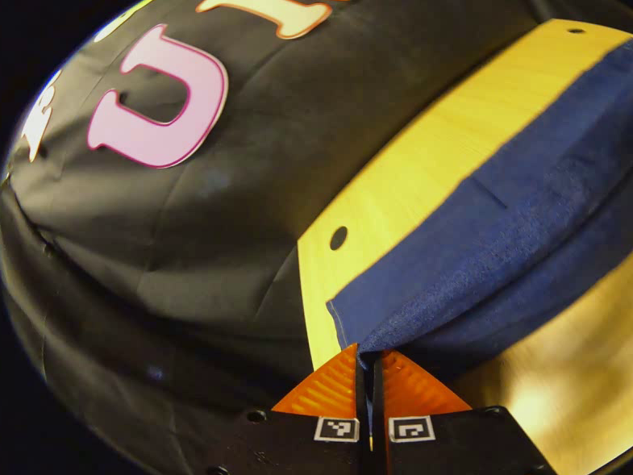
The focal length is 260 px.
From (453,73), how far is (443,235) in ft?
1.512

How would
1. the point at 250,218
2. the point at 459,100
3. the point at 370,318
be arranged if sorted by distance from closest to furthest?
the point at 370,318
the point at 459,100
the point at 250,218

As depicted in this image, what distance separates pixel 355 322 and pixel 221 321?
59.8 cm

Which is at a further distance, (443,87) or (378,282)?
(443,87)

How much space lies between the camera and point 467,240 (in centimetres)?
25.8

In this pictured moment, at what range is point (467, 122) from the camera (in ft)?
1.186

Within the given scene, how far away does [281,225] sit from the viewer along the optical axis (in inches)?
24.95

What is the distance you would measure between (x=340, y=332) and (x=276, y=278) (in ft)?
1.284

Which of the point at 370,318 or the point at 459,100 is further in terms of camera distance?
the point at 459,100

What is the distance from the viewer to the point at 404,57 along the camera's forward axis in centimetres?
38.2

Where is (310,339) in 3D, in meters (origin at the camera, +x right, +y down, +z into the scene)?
(-0.020, 0.212, 0.447)

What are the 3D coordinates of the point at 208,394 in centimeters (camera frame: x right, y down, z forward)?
(-29.0, 41.4, 47.6)

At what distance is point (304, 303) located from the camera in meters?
0.524

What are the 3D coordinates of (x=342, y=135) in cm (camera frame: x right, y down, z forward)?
(4.5, -24.1, 50.2)

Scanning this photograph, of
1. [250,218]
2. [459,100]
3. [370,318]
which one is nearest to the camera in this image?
[370,318]

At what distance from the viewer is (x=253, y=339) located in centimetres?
77.8

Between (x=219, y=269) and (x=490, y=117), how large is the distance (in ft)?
2.415

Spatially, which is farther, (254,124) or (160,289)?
(160,289)

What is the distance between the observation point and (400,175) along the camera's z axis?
17.86 inches

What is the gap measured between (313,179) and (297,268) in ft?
0.957

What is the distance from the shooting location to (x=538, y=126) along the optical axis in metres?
0.217

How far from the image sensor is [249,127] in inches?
17.72

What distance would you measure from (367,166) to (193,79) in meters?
0.441
